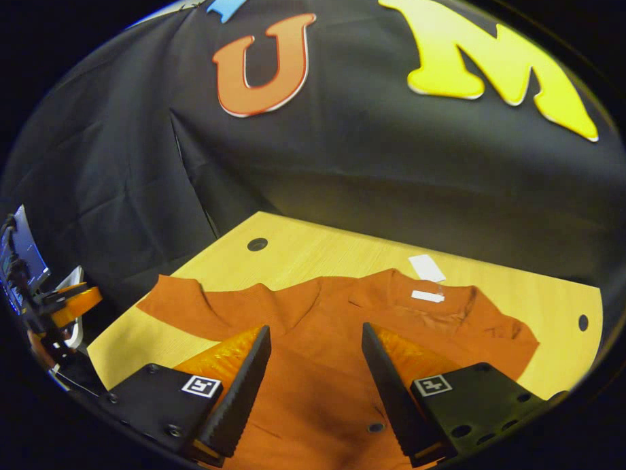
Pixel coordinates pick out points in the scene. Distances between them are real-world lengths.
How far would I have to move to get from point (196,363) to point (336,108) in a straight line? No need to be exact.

434 millimetres

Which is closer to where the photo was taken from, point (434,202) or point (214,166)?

Point (434,202)

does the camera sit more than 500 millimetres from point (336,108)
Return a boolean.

False

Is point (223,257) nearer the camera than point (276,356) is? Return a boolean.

False

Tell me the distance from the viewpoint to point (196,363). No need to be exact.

80 millimetres

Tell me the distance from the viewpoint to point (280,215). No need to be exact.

639 millimetres

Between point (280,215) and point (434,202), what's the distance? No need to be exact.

427 millimetres

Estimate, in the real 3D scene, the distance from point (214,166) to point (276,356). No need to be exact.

613 millimetres

